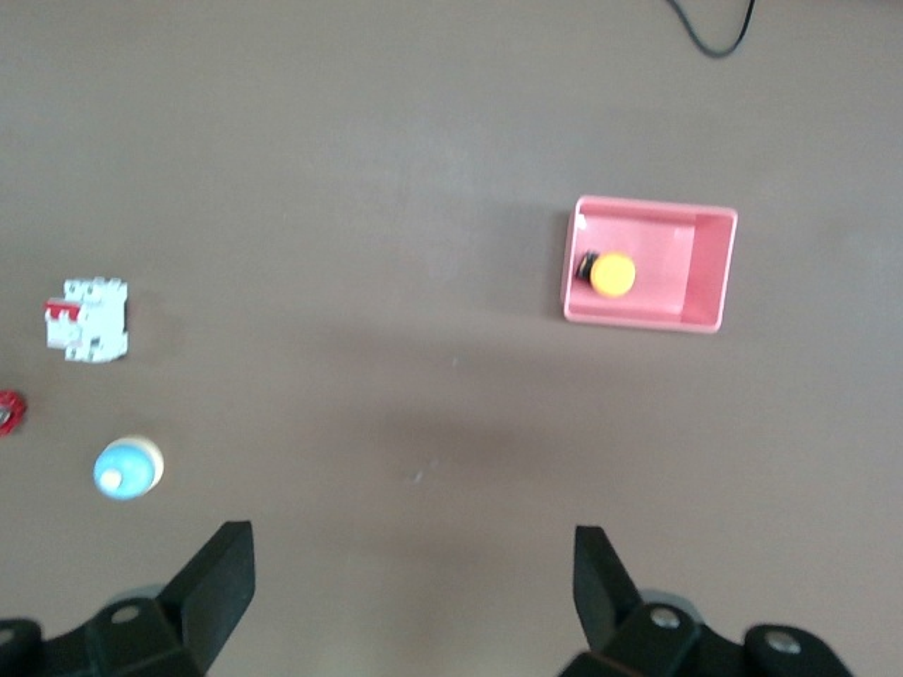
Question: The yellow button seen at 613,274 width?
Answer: 3.9 cm.

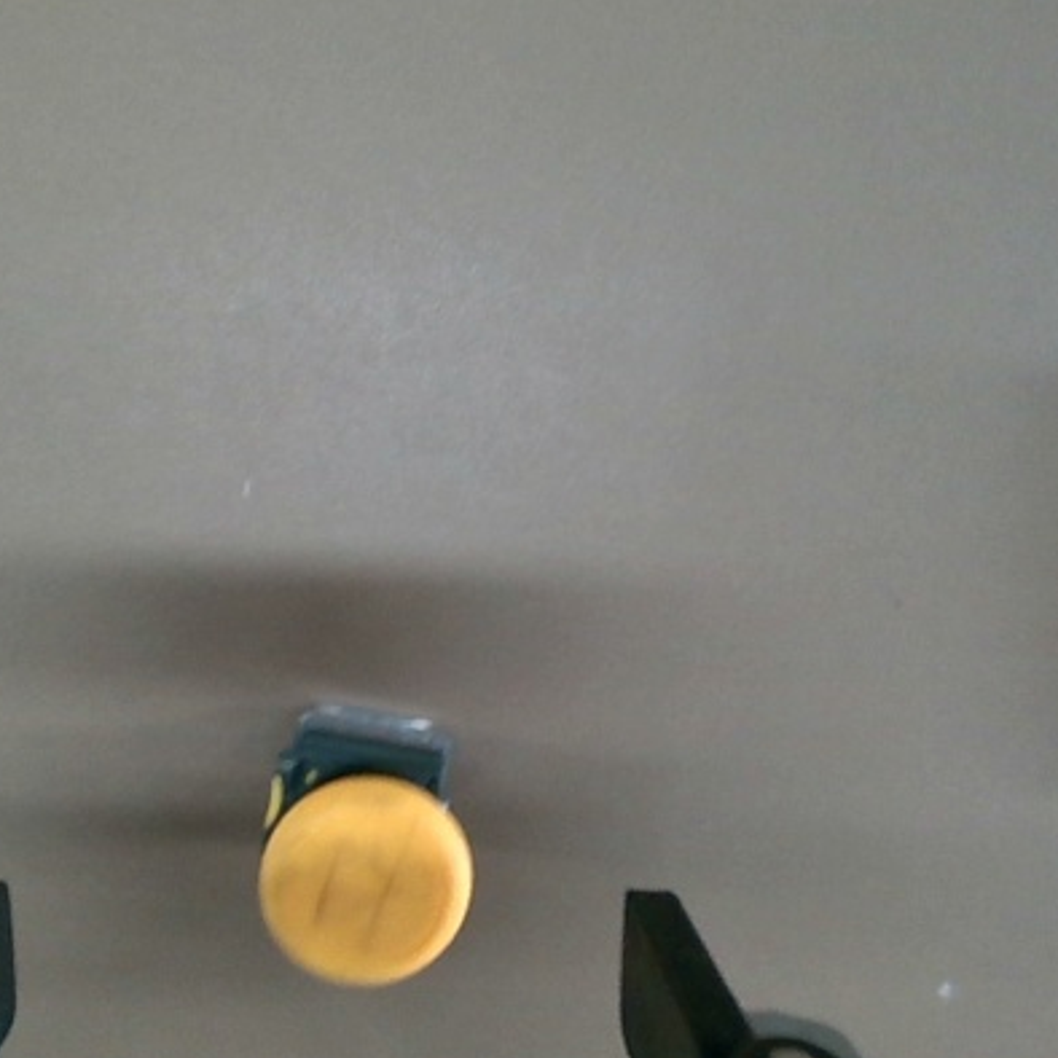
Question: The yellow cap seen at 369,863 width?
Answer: 3.8 cm.

